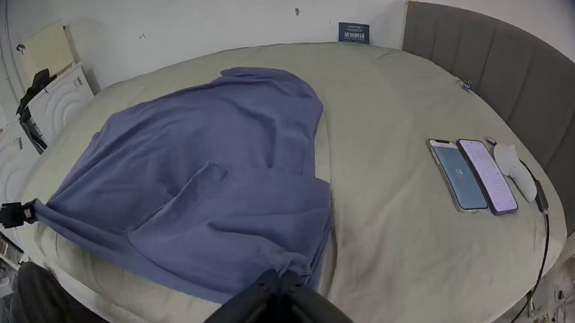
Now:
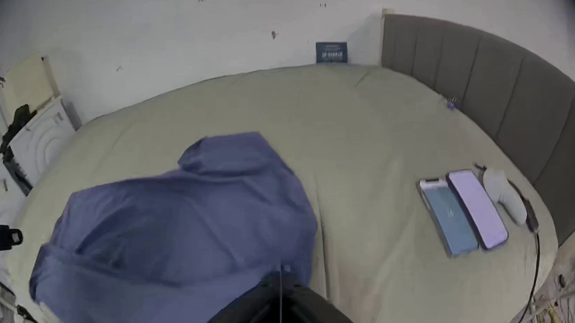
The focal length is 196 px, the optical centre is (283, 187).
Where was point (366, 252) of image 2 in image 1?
[372, 189]
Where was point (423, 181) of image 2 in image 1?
[433, 141]
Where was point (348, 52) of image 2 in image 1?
[371, 34]
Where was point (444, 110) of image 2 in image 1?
[459, 90]
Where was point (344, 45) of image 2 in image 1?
[366, 27]
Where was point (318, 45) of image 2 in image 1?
[341, 24]
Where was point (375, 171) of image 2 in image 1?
[386, 125]
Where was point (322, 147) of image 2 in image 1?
[335, 103]
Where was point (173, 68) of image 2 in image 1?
[195, 38]
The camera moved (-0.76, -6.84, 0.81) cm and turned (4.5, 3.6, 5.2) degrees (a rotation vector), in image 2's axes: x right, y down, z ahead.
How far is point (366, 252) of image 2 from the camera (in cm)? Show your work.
In image 1: (372, 189)
Lens distortion: too large to triangulate
Estimated depth ≈ 21.8 cm
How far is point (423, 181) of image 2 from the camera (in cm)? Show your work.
In image 1: (433, 141)
Lens distortion: too large to triangulate
Estimated depth ≈ 27.6 cm
